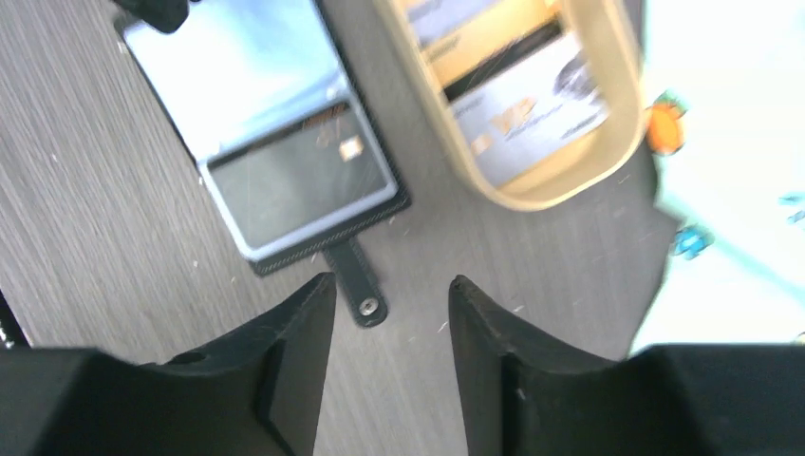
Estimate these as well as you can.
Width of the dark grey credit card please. 2 in.
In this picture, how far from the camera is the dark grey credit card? 9 in.
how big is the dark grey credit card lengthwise 3 in.
